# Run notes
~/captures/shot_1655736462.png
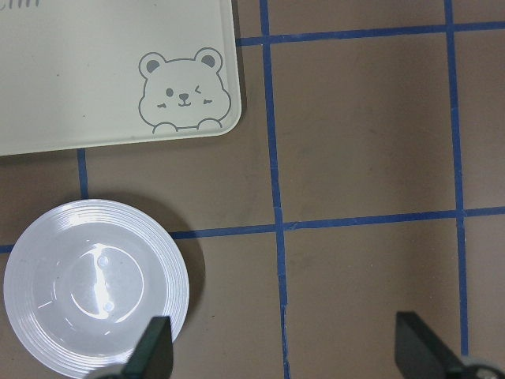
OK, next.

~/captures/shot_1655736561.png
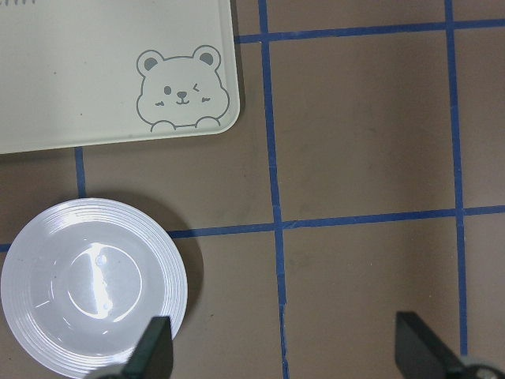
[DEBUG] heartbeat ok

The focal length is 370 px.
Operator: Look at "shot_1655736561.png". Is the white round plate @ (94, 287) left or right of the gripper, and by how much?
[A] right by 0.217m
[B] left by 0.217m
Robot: B
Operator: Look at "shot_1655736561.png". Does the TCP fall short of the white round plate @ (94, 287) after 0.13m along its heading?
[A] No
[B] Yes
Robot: B
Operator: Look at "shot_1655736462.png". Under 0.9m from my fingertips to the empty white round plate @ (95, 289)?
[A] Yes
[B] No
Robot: A
